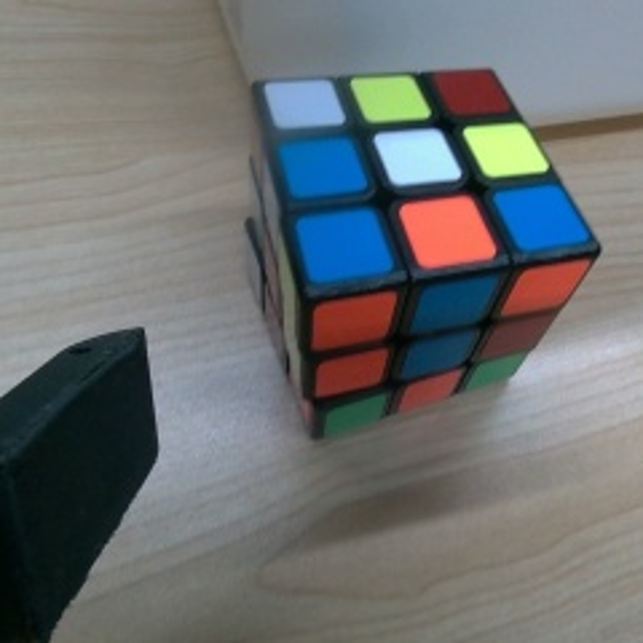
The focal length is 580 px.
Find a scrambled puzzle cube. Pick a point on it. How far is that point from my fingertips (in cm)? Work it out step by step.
Where the fingertips would meet: at (398, 360), depth ≈ 11.4 cm
Scrambled puzzle cube: at (424, 247), depth ≈ 10.1 cm
Forward = object depth − fingertip depth = 10.1 − 11.4 = -1.3 cm
Right of the fingertips ≈ 0.4 cm
Down from the fingertips ≈ -2.0 cm
Straight-line distance = √(forward² + right² + down²) = √((-1.3)² + 0.4² + (-2.0)²) = 2.4 cm
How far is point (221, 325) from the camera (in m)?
0.153
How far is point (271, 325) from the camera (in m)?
0.143
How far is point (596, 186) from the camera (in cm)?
19.8
